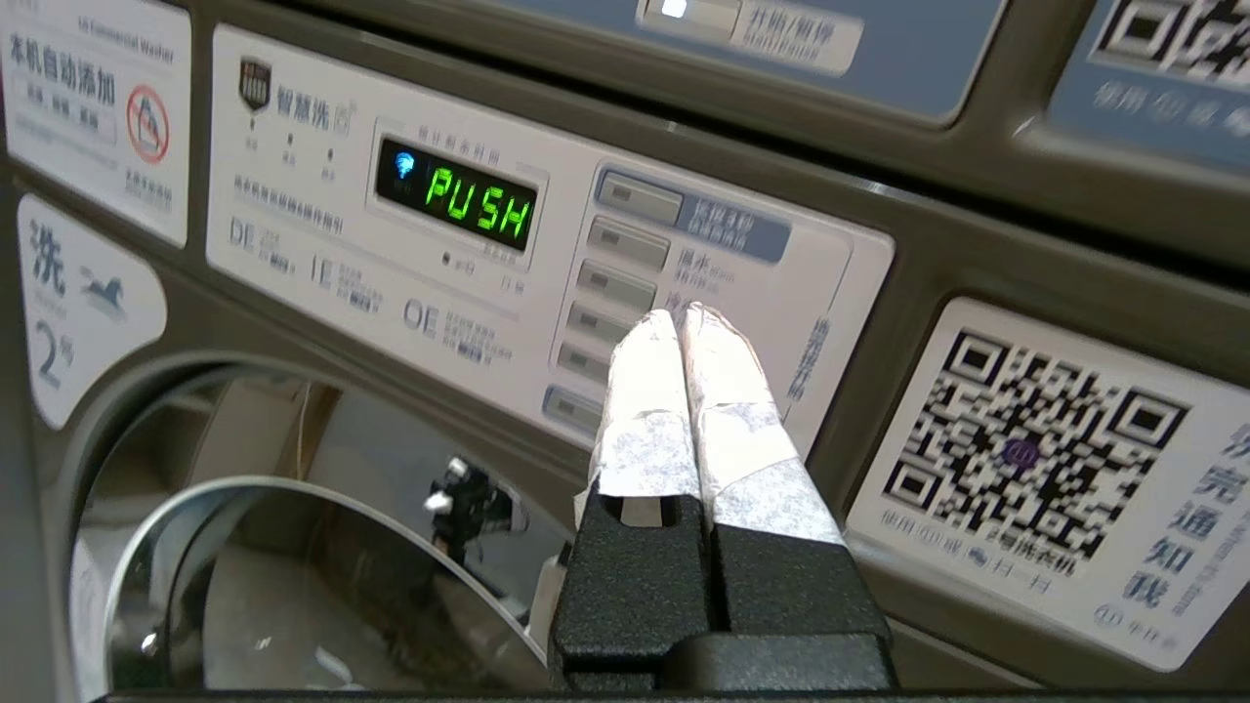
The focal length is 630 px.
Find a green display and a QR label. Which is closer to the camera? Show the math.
Green display: pixel (479, 204), depth ≈ 23.2 cm
QR label: pixel (1026, 459), depth ≈ 19.2 cm
Depths: 19.2 < 23.2
Answer: QR label
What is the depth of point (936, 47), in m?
0.167
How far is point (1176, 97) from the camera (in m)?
0.154
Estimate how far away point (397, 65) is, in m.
0.231
